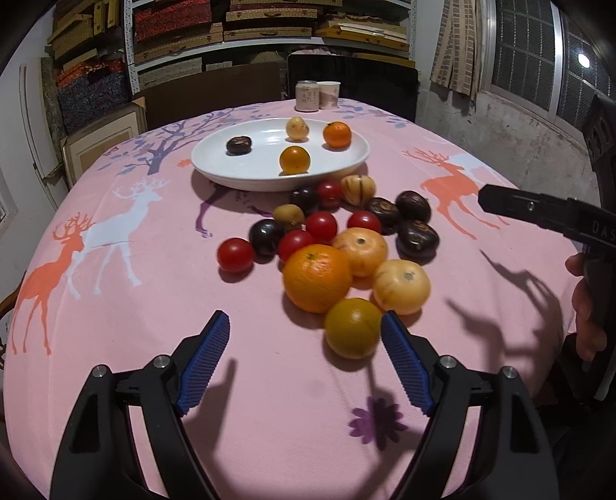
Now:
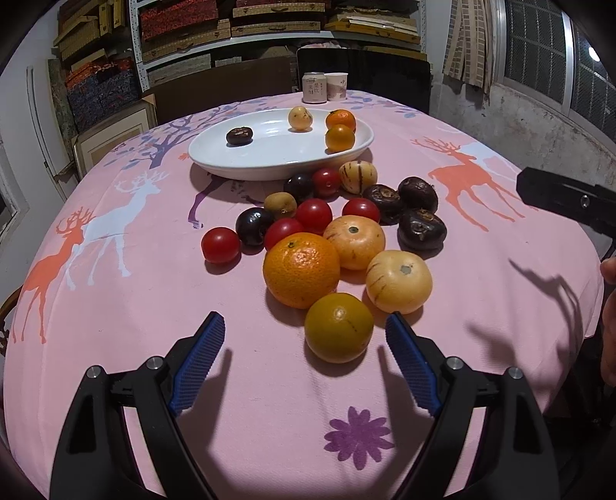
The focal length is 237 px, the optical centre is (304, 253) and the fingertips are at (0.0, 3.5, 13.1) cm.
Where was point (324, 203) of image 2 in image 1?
[330, 216]
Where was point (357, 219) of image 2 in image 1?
[363, 232]
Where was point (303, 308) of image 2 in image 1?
[320, 312]
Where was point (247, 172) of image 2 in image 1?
[252, 183]
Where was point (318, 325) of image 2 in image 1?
[338, 326]
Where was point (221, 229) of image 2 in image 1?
[235, 240]
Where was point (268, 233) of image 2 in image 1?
[281, 244]
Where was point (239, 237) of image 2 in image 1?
[253, 247]
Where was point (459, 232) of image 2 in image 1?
[450, 241]
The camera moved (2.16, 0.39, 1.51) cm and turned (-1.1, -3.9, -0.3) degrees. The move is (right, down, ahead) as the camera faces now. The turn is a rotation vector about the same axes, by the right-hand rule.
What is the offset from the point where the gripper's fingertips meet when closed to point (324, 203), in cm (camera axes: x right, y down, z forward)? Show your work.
Same point in image 1: (330, 216)
Lens distortion: small
With the camera's turn undone = (330, 216) rotated by (1.1, 3.9, 0.3) degrees = (347, 211)
Parallax in x = 347 - 324 = 23 px
Pixels from centre = 347 - 304 = 43 px
Depth = (focal length × move right - pixels from centre × move ahead) / parallax = (237 × 2.16 - 43 × 1.51) / 23 = (511.92 - 64.93) / 23 = 446.99 / 23 = 19.4 cm
Right of the camera = (x - centre x) × depth / focal length = (324 - 304) × 19.4 / 237 = 1.6 cm
Down from the camera = (y - centre y) × depth / focal length = (203 - 253) × 19.4 / 237 = -4.1 cm
Offset = (right, down, depth) - fingertips = (1.6, -4.1, 19.4) - (0.0, 3.5, 13.1) = (1.6, -7.6, 6.3) cm
Is that point where the fingertips would close? no
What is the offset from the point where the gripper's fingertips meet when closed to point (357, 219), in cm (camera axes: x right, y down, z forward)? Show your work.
Same point in image 1: (363, 232)
Lens distortion: small
With the camera's turn undone = (363, 232) rotated by (1.1, 3.9, 0.3) degrees = (381, 227)
Parallax in x = 381 - 357 = 24 px
Pixels from centre = 381 - 304 = 77 px
Depth = (focal length × move right - pixels from centre × move ahead) / parallax = (237 × 2.16 - 77 × 1.51) / 24 = (511.92 - 116.27) / 24 = 395.65 / 24 = 16.5 cm
Right of the camera = (x - centre x) × depth / focal length = (357 - 304) × 16.5 / 237 = 3.7 cm
Down from the camera = (y - centre y) × depth / focal length = (219 - 253) × 16.5 / 237 = -2.4 cm
Offset = (right, down, depth) - fingertips = (3.7, -2.4, 16.5) - (0.0, 3.5, 13.1) = (3.7, -5.9, 3.4) cm
Is that point where the fingertips would close? no
